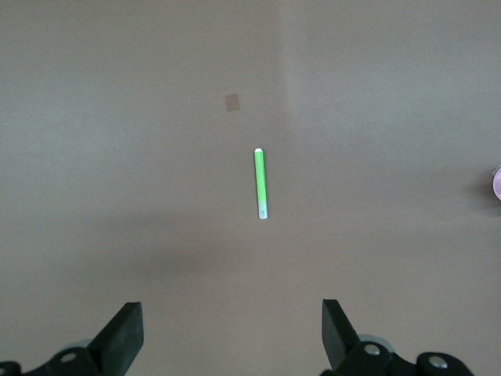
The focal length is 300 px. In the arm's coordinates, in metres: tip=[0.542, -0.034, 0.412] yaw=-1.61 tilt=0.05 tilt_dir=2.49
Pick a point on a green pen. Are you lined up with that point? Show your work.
Green pen: at (260, 184)
Where the gripper would land: (254, 195)
Gap right in the picture ≈ 0.012 m
Gap up in the picture ≈ 0.021 m
Picture right, in the arm's axes = (cos(yaw), sin(yaw)) = (cos(-1.61), sin(-1.61)) = (-0.039, -0.999)
Picture up, in the arm's axes = (-sin(yaw), cos(yaw)) = (0.999, -0.039)
Move = gap right × picture right + gap up × picture up = 0.012 × (-0.039, -0.999) + 0.021 × (0.999, -0.039) = (0.021, -0.013) m
Target = tip + move = (0.542, -0.034) + (0.021, -0.013) = (0.563, -0.047) m
Distance to move = √(0.021² + (-0.013)²) = 0.025 m
Lined up (within 0.02 m)? 0.025 ≥ 0.02, so no
